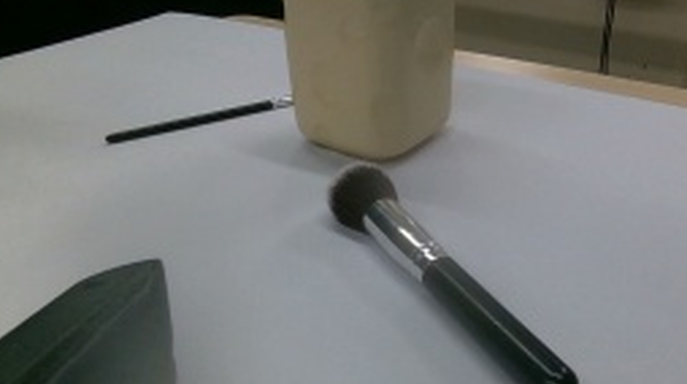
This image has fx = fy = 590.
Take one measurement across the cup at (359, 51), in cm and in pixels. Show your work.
Actual size ≈ 9.7 cm
Endpoints: (288, 51), (453, 51)
Apparent size = 453 − 288 = 165 px
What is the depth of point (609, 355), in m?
0.221
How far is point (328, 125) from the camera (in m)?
0.354
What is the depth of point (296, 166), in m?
0.353
